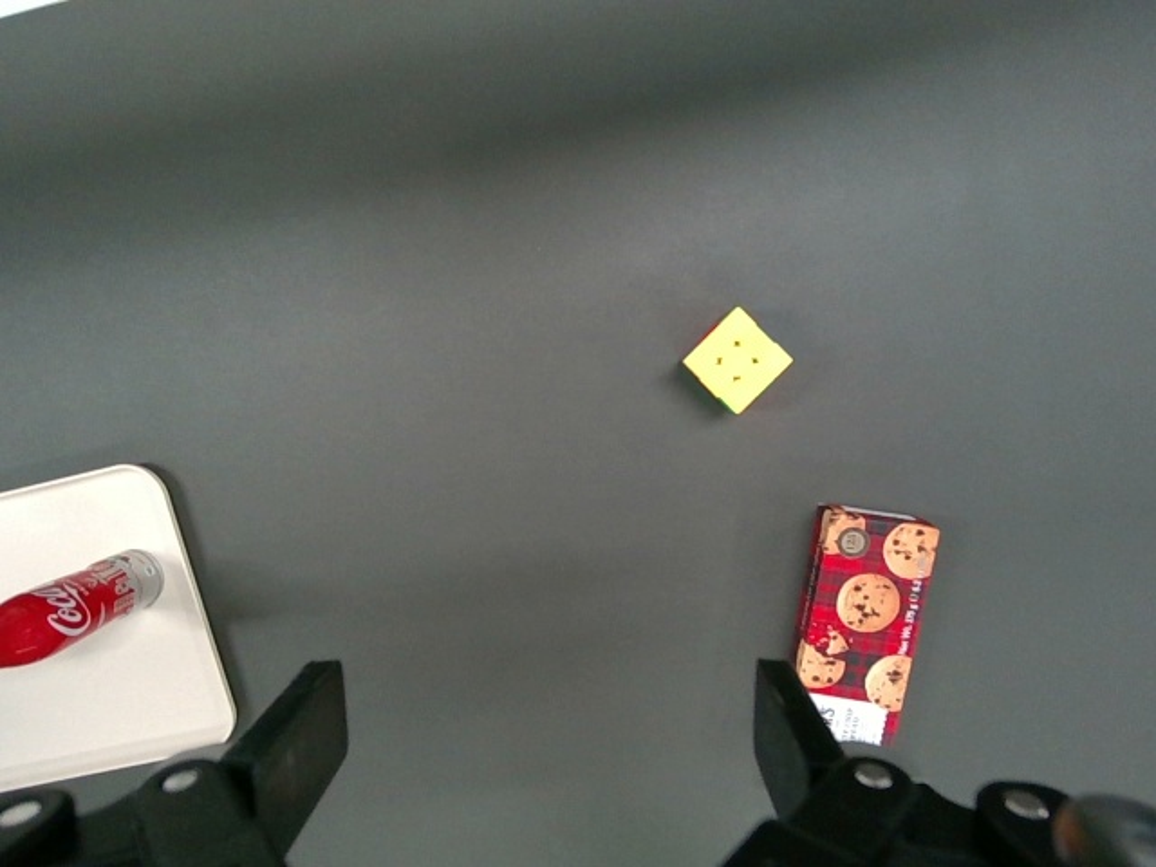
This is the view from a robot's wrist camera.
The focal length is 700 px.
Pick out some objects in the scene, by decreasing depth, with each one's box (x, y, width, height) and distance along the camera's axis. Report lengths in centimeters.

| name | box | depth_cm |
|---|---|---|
| white tray | [0, 466, 235, 325] | 62.5 |
| red cookie box | [797, 504, 142, 240] | 53.9 |
| yellow sponge | [683, 307, 110, 107] | 50.7 |
| red coca-cola bottle | [0, 549, 163, 119] | 48.8 |

